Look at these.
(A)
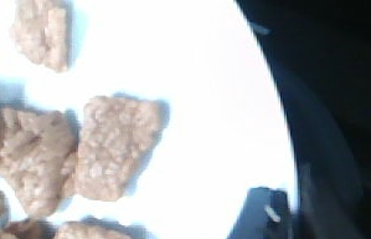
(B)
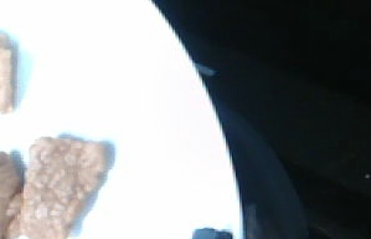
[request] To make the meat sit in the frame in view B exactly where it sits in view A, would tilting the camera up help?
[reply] No
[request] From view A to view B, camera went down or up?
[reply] Up
